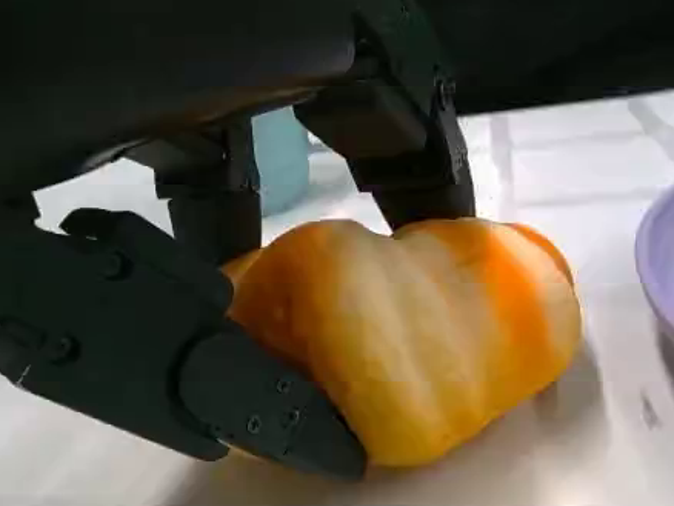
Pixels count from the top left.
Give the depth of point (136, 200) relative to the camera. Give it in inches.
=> About 16.3 in from the camera.
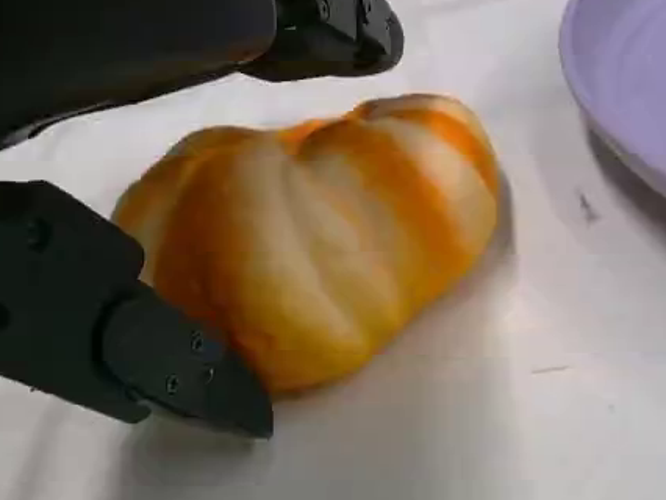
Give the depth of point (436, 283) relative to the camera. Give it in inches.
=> About 6.1 in from the camera.
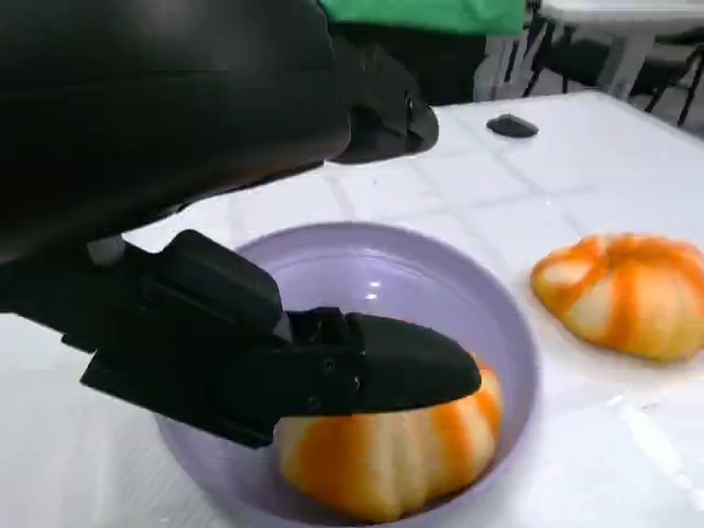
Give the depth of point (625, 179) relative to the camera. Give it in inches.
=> About 16.2 in from the camera.
